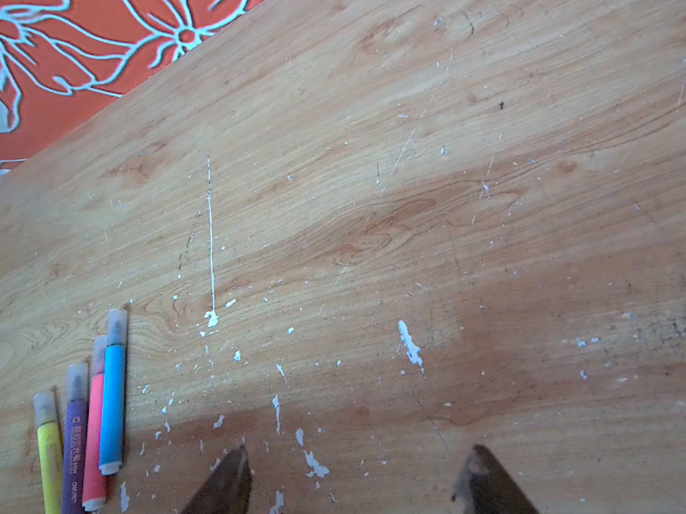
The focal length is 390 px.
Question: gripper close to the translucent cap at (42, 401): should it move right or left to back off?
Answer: Right

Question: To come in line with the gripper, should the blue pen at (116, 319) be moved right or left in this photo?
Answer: Right

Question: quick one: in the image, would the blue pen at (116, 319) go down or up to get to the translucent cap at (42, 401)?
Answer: Down

